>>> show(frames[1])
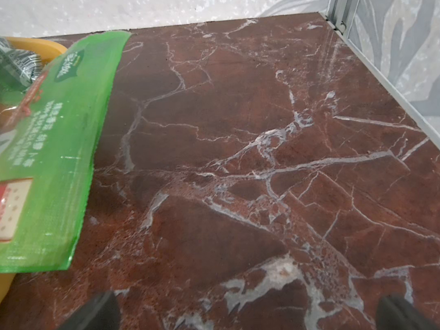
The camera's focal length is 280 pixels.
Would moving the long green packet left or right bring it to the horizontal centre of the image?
right
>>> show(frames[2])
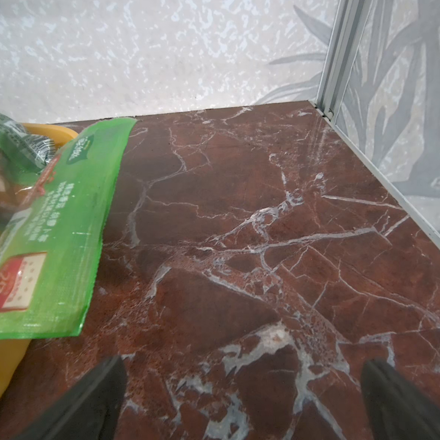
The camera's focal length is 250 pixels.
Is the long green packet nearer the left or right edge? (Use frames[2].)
left
